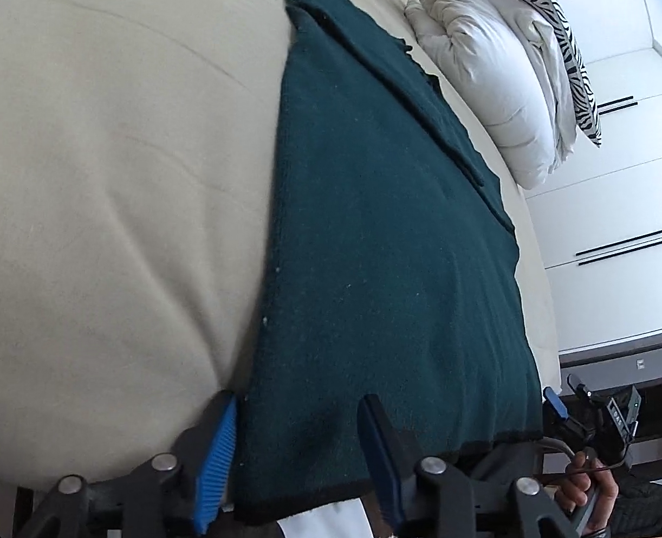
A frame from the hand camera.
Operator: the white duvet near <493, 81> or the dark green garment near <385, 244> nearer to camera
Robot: the dark green garment
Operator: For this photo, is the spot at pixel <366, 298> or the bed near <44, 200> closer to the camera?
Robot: the bed near <44, 200>
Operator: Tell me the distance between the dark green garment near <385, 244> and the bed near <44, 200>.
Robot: approximately 166 mm
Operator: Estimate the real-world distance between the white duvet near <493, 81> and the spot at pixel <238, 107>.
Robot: approximately 757 mm
